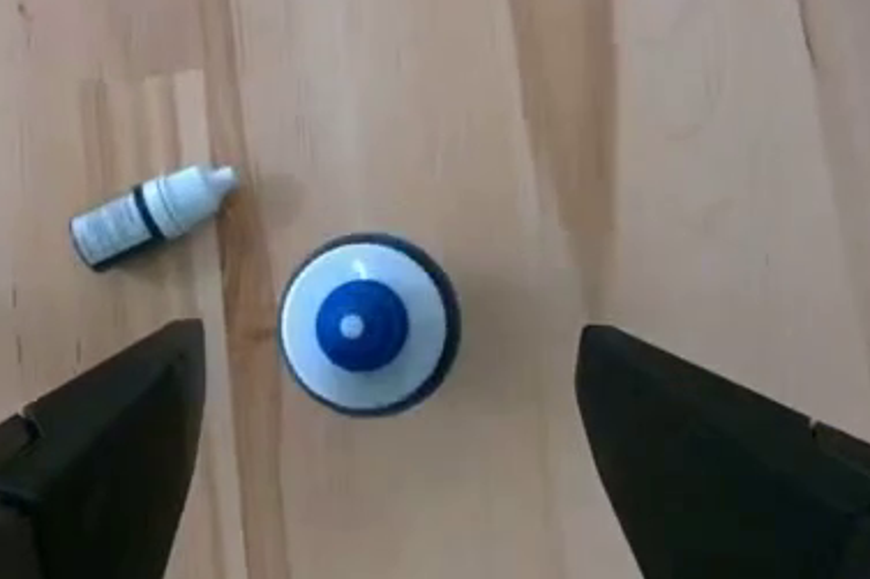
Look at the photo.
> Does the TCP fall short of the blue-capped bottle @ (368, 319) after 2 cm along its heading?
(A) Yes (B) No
B
